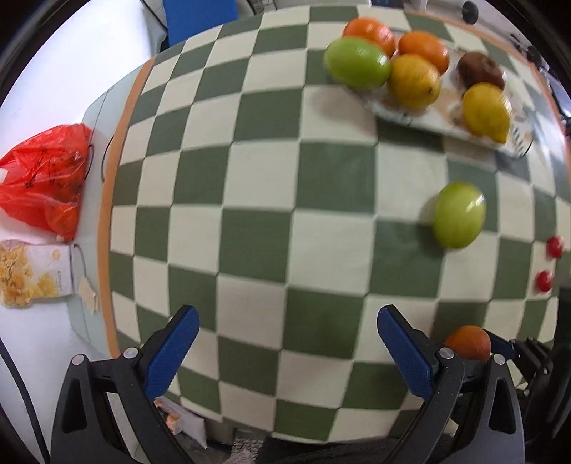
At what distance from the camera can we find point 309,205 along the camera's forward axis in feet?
0.708

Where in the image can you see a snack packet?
(32, 275)

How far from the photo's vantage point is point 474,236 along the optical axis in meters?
0.139

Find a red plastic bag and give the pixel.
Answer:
[43,178]

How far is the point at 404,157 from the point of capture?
0.191 metres

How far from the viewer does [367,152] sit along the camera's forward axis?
0.200 meters

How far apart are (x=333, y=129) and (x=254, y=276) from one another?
17.9 centimetres

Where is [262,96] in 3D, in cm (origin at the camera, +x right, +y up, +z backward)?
(-3.0, 18.0, -22.6)

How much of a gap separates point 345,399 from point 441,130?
12.37 inches

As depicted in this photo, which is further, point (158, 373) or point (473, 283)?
point (473, 283)

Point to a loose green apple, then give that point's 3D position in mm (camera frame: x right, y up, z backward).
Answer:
[458,219], at (141, 19, -138)

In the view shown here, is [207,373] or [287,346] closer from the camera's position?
[287,346]

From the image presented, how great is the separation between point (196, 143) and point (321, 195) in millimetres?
177

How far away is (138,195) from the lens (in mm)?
276

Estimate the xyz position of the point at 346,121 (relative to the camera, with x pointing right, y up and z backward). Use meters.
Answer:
(0.064, 0.129, -0.204)

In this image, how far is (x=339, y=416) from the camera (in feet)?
0.684

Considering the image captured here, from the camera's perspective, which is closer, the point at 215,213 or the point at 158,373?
the point at 158,373

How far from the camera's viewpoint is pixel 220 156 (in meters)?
0.239

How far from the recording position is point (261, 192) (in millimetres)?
227

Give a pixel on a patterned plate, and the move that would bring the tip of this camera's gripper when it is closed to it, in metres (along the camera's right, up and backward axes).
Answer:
[428,123], offset (0.146, 0.157, -0.036)

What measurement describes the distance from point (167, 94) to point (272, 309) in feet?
1.234
